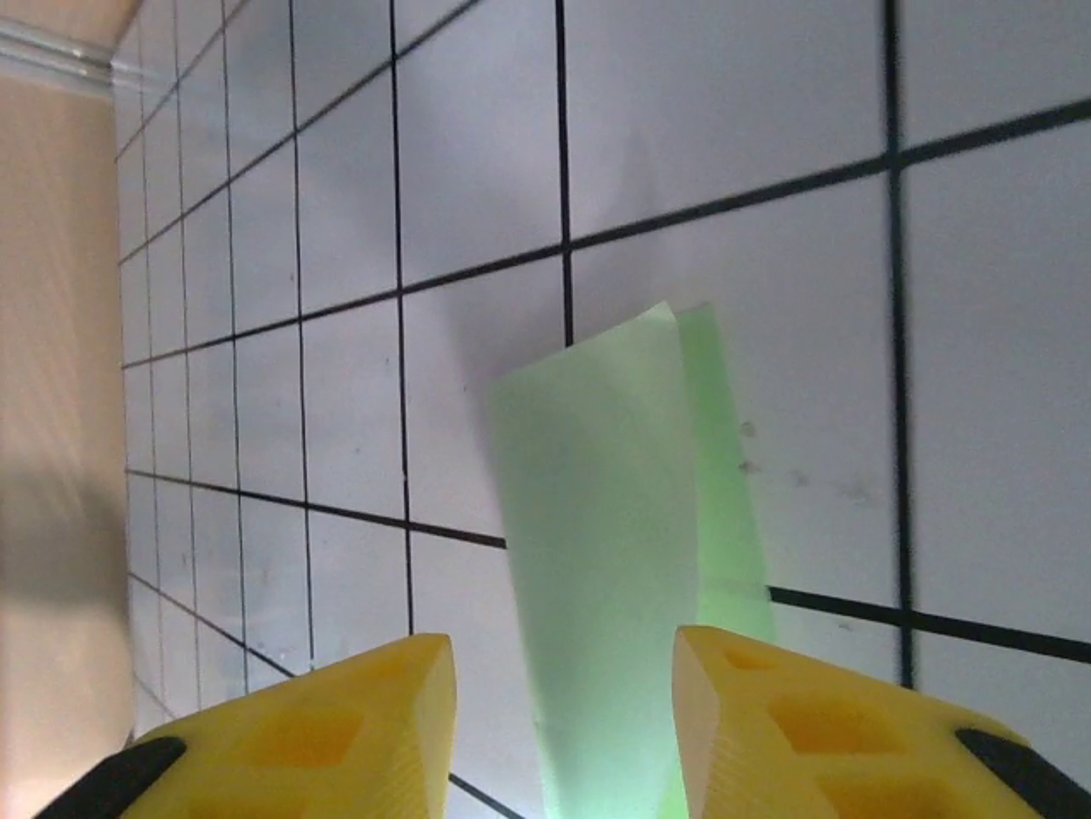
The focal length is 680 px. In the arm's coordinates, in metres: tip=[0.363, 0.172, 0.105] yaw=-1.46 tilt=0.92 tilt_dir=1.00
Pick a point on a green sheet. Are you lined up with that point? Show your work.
Green sheet: at (616, 444)
Where the gripper would land if lowered vertically: (840, 575)
Gap right in the image ≈ -0.066 m
Gap up in the image ≈ 0.032 m
Image right, in the arm's axes = (cos(yaw), sin(yaw)) = (cos(-1.46), sin(-1.46)) = (0.111, -0.994)
Image up, in the arm's axes = (-sin(yaw), cos(yaw)) = (0.994, 0.111)
Move = gap right * image right + gap up * image up = -0.066 * (0.111, -0.994) + 0.032 * (0.994, 0.111) = (0.024, 0.069) m
Target = tip + move = (0.363, 0.172) + (0.024, 0.069) = (0.387, 0.241) m
Distance to move = sqrt(0.024^2 + 0.069^2) = 0.073 m
Lined up (within 0.02 m)? 0.073 >= 0.02, so no
